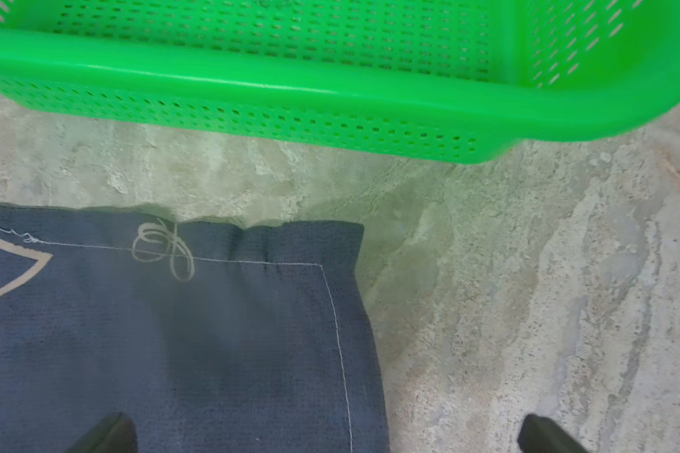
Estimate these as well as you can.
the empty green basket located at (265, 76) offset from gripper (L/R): left 22 millimeters
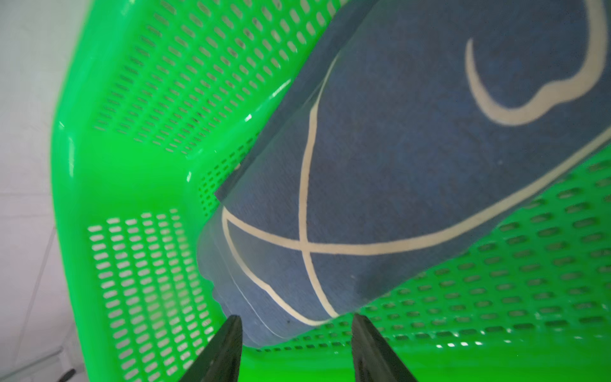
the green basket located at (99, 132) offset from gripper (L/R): left 154 millimeters
